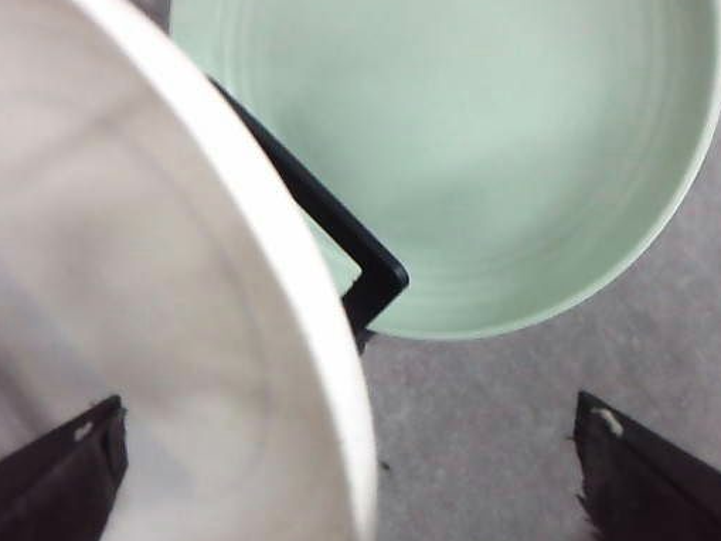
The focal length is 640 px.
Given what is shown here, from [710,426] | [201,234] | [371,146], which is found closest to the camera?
[201,234]

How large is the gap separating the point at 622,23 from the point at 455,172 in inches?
3.08

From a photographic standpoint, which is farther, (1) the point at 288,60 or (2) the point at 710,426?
(2) the point at 710,426

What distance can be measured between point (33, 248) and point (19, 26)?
5.6 cm

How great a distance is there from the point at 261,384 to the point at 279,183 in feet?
0.17

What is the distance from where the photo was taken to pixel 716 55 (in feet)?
0.63

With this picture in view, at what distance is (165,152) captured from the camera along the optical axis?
0.410 feet

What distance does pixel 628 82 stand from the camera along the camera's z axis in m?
0.22

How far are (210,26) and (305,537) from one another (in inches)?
8.22

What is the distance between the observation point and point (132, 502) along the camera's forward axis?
168mm

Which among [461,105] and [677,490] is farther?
[461,105]

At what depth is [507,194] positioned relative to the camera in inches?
9.87

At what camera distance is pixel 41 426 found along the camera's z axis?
176 millimetres

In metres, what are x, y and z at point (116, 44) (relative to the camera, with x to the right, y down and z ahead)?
(-0.037, -0.034, 0.096)

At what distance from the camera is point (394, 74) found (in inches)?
10.14

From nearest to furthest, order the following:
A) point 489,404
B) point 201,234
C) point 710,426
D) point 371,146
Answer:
point 201,234 → point 371,146 → point 489,404 → point 710,426

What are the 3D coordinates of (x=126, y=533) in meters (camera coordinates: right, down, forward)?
(-0.062, 0.070, 0.173)

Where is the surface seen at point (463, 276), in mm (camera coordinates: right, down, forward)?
(42, 3, 261)

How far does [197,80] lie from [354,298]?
0.522 feet

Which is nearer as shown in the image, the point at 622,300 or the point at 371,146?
the point at 371,146

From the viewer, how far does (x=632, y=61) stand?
21.4 cm

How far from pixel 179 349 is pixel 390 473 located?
156mm

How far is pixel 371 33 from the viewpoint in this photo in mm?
256
